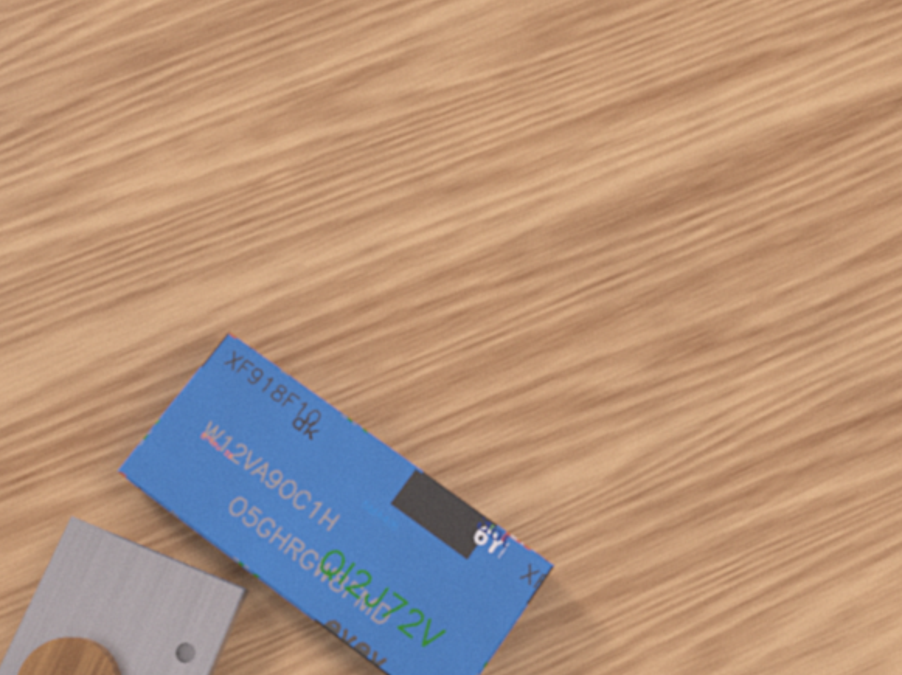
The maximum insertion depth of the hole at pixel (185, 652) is 5 millimetres.
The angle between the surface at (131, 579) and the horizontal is 0°.
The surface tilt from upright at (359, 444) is 90°.
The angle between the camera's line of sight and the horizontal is 72°.
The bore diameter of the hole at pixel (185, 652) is 6 millimetres.
